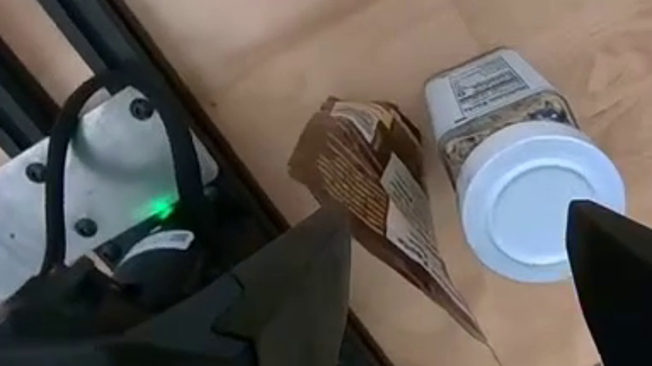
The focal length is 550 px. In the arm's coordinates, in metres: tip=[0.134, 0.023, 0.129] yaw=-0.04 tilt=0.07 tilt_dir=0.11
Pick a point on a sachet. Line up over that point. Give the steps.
Sachet: at (375, 198)
Going straight down, the gripper lands at: (404, 73)
Offset right in the image: about -0.014 m
Offset up in the image: about -0.014 m
Image right, in the arm's axes = (cos(yaw), sin(yaw)) = (cos(-0.04), sin(-0.04)) = (0.999, -0.040)
Image up, in the arm's axes = (-sin(yaw), cos(yaw)) = (0.040, 0.999)
Move = offset right * image right + offset up * image up = -0.014 * (0.999, -0.040) + (-0.014) * (0.040, 0.999) = (-0.015, -0.013) m
Target = tip + move = (0.134, 0.023) + (-0.015, -0.013) = (0.119, 0.010) m
Distance to move = sqrt((-0.015)^2 + (-0.013)^2) = 0.01985 m
Lined up already (within 0.02 m)? 0.01985 < 0.02, so yes
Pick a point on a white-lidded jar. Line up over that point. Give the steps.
White-lidded jar: at (521, 164)
Going straight down, the gripper lands at: (404, 73)
Offset right in the image: about 0.023 m
Offset up in the image: about -0.001 m
Image right, in the arm's axes = (cos(yaw), sin(yaw)) = (cos(-0.04), sin(-0.04)) = (0.999, -0.040)
Image up, in the arm's axes = (-sin(yaw), cos(yaw)) = (0.040, 0.999)
Move = offset right * image right + offset up * image up = 0.023 * (0.999, -0.040) + (-0.001) * (0.040, 0.999) = (0.023, -0.002) m
Target = tip + move = (0.134, 0.023) + (0.023, -0.002) = (0.157, 0.021) m
Distance to move = sqrt(0.023^2 + (-0.002)^2) = 0.023 m
Lined up already (within 0.02 m)? 0.023 >= 0.02, so no
